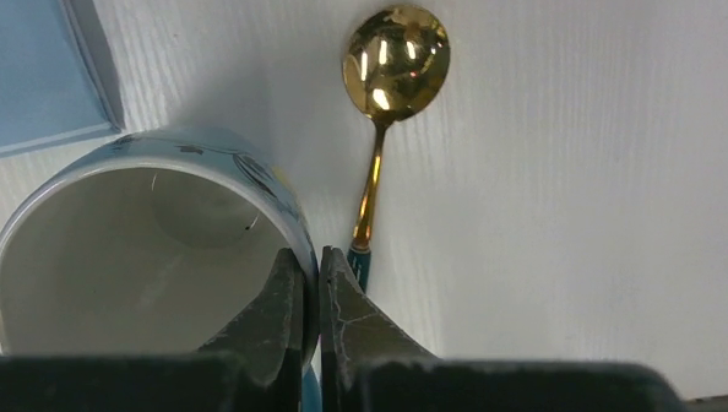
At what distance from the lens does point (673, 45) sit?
0.709 feet

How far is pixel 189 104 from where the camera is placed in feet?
0.688

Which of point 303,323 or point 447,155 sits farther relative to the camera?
point 447,155

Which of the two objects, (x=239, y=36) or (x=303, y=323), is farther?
(x=239, y=36)

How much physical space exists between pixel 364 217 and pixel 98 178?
0.112m

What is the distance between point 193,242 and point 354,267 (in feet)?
0.237

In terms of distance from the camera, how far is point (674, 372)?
28.2 centimetres

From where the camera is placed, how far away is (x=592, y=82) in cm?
21.9

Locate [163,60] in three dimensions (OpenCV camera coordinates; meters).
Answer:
(-0.079, -0.057, 0.202)

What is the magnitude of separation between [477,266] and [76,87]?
0.615 ft

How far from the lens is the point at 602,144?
23.0cm

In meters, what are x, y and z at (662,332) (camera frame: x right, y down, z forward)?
(0.145, 0.062, 0.272)

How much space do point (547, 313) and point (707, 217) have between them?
0.266 ft

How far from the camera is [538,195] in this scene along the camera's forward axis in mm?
237

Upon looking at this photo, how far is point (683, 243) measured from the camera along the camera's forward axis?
0.252 metres

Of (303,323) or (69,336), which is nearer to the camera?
(303,323)

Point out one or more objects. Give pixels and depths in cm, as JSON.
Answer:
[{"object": "spoon", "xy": [390, 74], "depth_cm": 19.5}, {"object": "mug", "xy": [134, 258], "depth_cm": 17.9}, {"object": "dinner table", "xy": [598, 147], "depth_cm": 23.0}]

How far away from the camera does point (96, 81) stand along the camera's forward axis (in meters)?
0.199
